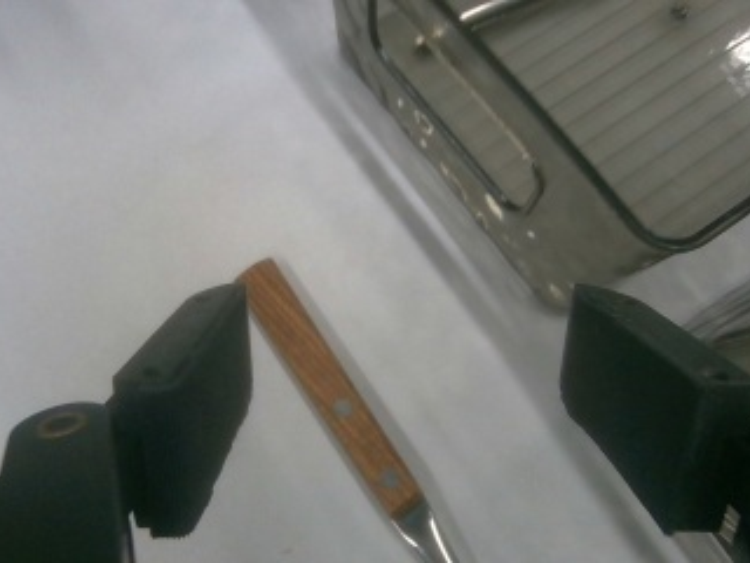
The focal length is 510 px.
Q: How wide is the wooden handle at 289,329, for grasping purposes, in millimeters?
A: Just about 14 mm.
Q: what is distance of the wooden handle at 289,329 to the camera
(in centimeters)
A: 17.9 cm, roughly.
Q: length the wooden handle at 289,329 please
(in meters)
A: Roughly 0.096 m at its longest.
